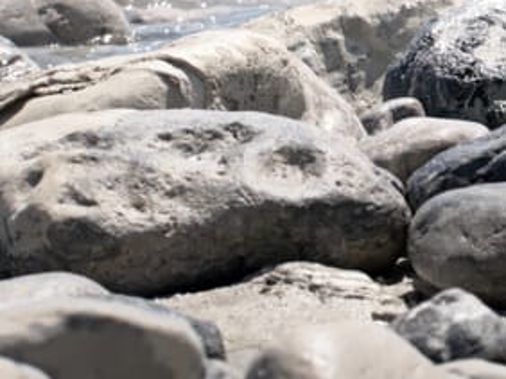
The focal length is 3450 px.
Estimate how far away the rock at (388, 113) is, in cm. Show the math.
Edge pixels: (361, 123), (420, 103)
Real span ≈ 21.9 cm
Apparent span = sqrt((420 - 361)^2 + (123 - 103)^2) = 62 px
Depth = focal length * real span / apparent span = 3450 * 21.9 / 62 = 1218.6 cm
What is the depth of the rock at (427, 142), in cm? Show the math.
Edge pixels: (359, 144), (488, 130)
Real span ≈ 39.4 cm
Apparent span = sqrt((488 - 359)^2 + (144 - 130)^2) = 130 px
Depth = focal length * real span / apparent span = 3450 * 39.4 / 130 = 1045.6 cm
